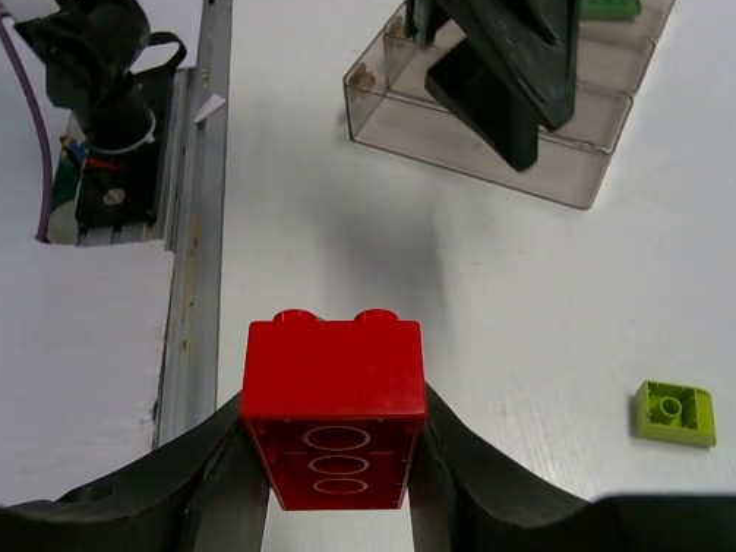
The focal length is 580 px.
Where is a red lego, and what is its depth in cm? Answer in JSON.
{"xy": [334, 385], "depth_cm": 10.0}
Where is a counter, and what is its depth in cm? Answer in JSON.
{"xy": [338, 173], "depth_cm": 51.6}
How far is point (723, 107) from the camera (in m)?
0.530
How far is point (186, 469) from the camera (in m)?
0.087
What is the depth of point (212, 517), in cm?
8.4
